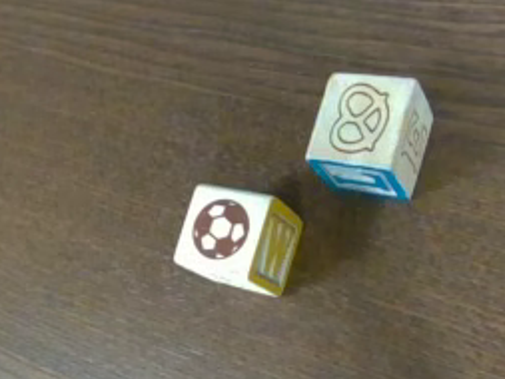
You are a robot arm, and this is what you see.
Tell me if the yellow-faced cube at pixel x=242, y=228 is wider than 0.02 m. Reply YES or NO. YES
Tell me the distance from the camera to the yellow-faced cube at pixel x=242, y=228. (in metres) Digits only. 0.216
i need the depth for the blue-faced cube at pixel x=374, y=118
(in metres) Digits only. 0.203
